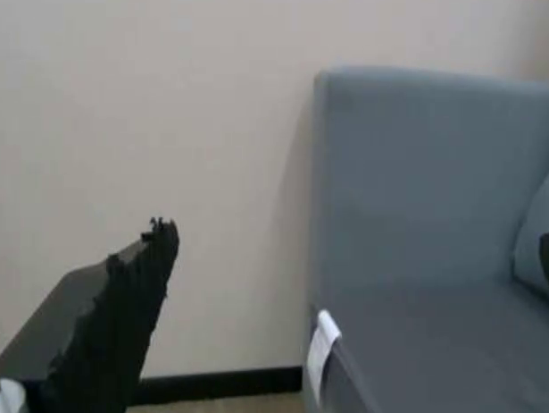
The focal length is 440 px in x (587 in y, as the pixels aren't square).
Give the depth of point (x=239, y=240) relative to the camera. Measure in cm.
95.6cm.

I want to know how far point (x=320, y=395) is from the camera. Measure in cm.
60.5cm.

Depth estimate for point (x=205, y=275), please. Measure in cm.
96.1cm.

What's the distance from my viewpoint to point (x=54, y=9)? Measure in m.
0.845m.

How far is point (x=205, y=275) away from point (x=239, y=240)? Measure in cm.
9.4cm.

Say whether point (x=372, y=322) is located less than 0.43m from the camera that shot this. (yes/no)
No.

